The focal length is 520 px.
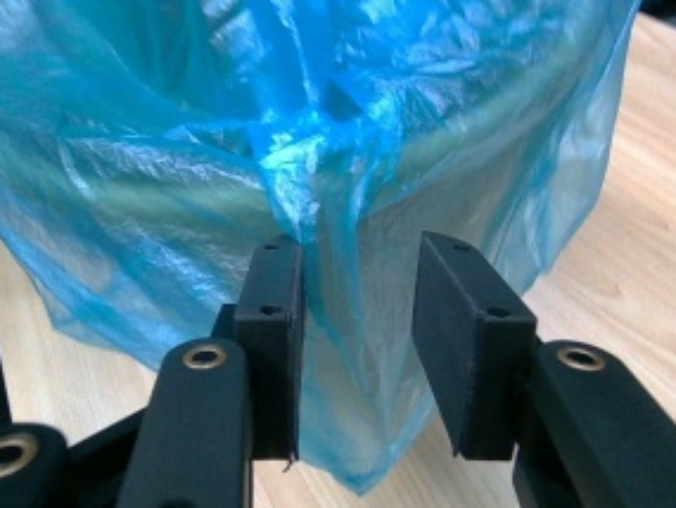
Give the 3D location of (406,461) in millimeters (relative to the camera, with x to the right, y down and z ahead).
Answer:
(35, 107, 268)

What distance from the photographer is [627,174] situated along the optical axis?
0.372 meters

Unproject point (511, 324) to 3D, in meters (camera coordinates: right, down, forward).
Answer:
(0.024, 0.010, 0.074)

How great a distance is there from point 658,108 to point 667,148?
46 mm

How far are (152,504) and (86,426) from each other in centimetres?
29.0

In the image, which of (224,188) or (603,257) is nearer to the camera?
(224,188)

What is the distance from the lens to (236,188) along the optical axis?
0.117 m

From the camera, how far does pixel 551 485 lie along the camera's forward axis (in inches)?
2.67

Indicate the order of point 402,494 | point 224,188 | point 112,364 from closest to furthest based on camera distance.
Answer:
point 224,188, point 402,494, point 112,364

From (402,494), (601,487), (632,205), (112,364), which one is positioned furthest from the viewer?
(632,205)

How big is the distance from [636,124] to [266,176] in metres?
0.381

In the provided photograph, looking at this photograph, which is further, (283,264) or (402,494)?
(402,494)

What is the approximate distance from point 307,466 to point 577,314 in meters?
0.178

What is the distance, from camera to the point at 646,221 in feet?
1.133

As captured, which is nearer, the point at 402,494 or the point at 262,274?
the point at 262,274

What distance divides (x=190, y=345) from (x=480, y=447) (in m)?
0.047

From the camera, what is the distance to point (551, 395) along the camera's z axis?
0.212 ft

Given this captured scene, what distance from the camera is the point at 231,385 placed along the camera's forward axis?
6.3cm

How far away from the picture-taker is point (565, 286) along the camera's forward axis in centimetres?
32.2

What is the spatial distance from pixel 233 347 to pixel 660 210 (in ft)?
1.190

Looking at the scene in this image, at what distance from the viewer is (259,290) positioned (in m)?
0.081

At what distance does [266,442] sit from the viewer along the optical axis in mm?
77

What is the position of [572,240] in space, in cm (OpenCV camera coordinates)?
(15.1, -0.9, 34.1)
